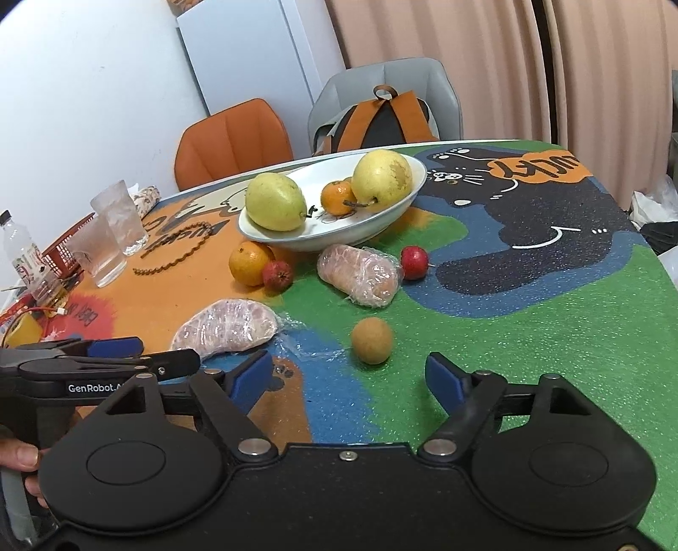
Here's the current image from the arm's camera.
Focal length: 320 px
Prompt: Which one is less deep in the scene, the small tan round fruit or the white bowl?
Response: the small tan round fruit

Prompt: distance the small orange located at (337, 197) and the small tan round fruit located at (372, 340)
Response: 185 millimetres

Prompt: what is distance of the small orange to the camera
Response: 320 millimetres

Prompt: Estimate the small tan round fruit's real width, not how big it looks in the image.
Response: 25 millimetres

